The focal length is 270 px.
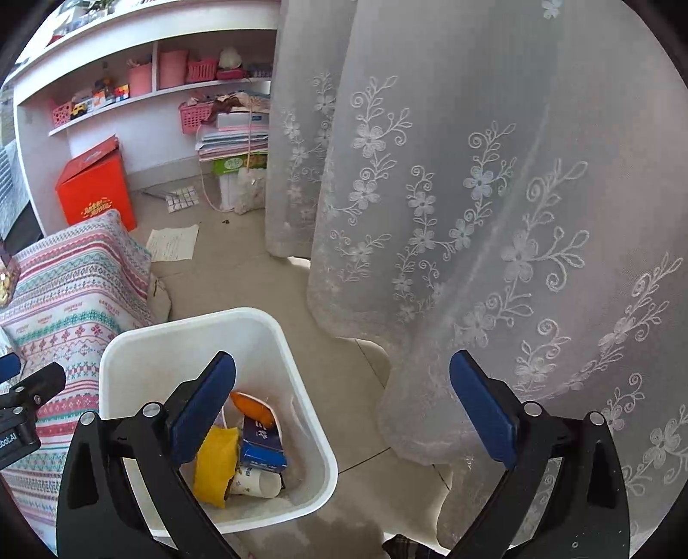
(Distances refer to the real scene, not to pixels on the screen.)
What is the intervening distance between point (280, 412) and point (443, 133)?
433 millimetres

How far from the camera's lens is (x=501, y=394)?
0.227ft

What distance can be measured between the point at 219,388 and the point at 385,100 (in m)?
0.29

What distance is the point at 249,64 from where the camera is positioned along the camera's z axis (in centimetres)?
64.7

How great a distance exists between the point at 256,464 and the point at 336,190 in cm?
36.2

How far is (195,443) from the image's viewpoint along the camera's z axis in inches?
2.52

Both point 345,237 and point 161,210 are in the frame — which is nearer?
point 345,237

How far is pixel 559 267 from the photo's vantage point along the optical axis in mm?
119

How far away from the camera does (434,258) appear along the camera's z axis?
1.119 ft

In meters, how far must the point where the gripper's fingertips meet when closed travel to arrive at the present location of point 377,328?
0.36

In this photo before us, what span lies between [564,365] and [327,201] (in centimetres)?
33.1

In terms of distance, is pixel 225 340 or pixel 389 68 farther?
pixel 225 340

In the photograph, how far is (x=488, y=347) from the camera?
0.596ft

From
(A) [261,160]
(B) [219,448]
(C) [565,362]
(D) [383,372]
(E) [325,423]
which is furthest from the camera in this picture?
(A) [261,160]

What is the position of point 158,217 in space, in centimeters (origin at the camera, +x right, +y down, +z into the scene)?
(-67.0, -22.8, 76.3)

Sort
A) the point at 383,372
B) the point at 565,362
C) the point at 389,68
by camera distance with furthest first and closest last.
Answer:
the point at 383,372 > the point at 389,68 > the point at 565,362

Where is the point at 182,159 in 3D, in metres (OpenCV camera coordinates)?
(-0.711, -0.532, 0.910)

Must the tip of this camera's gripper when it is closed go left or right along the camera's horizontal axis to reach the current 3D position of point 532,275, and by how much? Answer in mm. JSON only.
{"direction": "right", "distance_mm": 120}

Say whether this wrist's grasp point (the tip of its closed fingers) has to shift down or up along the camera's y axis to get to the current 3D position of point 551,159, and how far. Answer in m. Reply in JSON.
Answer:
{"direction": "up", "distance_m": 0.113}

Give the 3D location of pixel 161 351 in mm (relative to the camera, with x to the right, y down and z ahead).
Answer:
(-210, 81, 245)

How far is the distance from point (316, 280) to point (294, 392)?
0.26 meters

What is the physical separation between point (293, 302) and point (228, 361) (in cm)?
53.3

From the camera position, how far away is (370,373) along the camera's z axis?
52.9 cm

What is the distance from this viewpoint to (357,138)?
0.897 feet

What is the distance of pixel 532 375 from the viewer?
0.15 meters

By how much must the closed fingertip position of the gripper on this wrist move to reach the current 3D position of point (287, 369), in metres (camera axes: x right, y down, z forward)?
(-0.056, 0.048, 0.110)

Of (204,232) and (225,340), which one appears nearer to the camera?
(225,340)
